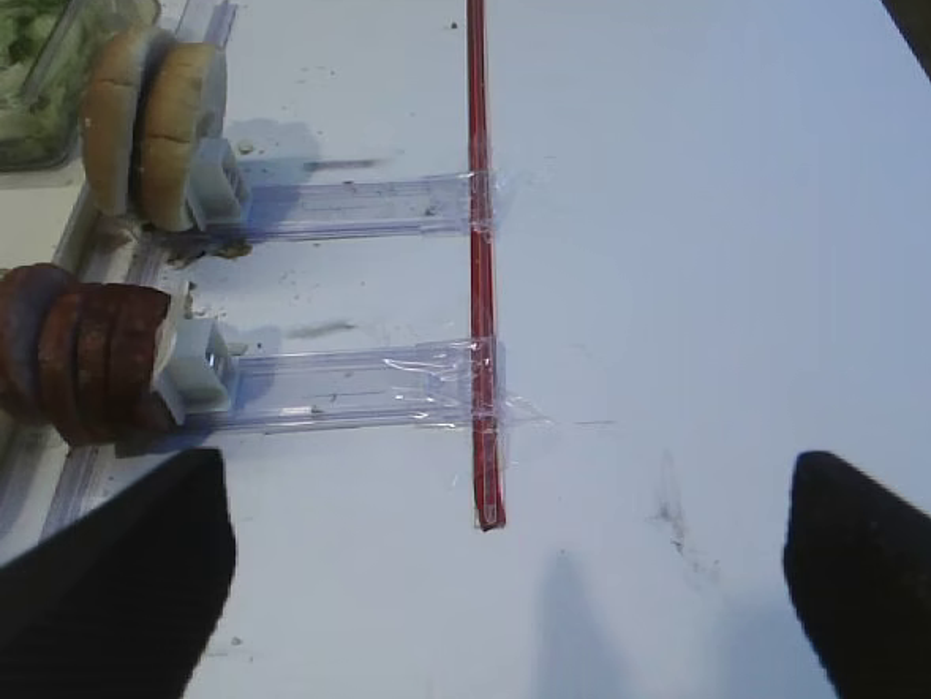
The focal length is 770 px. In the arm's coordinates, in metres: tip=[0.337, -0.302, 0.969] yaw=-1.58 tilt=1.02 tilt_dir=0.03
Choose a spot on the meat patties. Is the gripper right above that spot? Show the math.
Meat patties: pixel (79, 355)
Spot straight below the gripper: (539, 696)
Gap right in the picture ≈ -0.150 m
Gap up in the picture ≈ 0.096 m
Picture right, in the arm's axes = (cos(yaw), sin(yaw)) = (cos(-1.58), sin(-1.58)) = (-0.009, -1.000)
Picture up, in the arm's axes = (-sin(yaw), cos(yaw)) = (1.000, -0.009)
Move = gap right × picture right + gap up × picture up = -0.150 × (-0.009, -1.000) + 0.096 × (1.000, -0.009) = (0.097, 0.149) m
New position = tip + move = (0.337, -0.302) + (0.097, 0.149) = (0.434, -0.153) m
Distance to move = √(0.097² + 0.149²) = 0.178 m
Lined up (within 0.02 m)? 0.178 ≥ 0.02, so no
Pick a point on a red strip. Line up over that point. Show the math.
Red strip: pixel (479, 241)
Spot straight below the gripper: (539, 696)
Gap right in the picture ≈ -0.024 m
Gap up in the picture ≈ 0.193 m
Picture right, in the arm's axes = (cos(yaw), sin(yaw)) = (cos(-1.58), sin(-1.58)) = (-0.009, -1.000)
Picture up, in the arm's axes = (-sin(yaw), cos(yaw)) = (1.000, -0.009)
Move = gap right × picture right + gap up × picture up = -0.024 × (-0.009, -1.000) + 0.193 × (1.000, -0.009) = (0.193, 0.022) m
New position = tip + move = (0.337, -0.302) + (0.193, 0.022) = (0.530, -0.280) m
Distance to move = √(0.193² + 0.022²) = 0.194 m
Lined up to begin with (within 0.02 m)? 0.194 ≥ 0.02, so no
